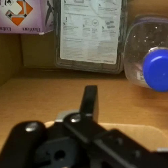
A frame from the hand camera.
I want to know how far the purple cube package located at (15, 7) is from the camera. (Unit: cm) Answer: about 30cm
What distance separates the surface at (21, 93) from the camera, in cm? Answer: about 32cm
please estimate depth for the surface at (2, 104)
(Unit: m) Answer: about 0.29m
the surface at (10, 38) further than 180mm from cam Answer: yes
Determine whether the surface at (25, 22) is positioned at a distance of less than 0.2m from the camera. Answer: no
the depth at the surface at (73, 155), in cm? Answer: about 12cm
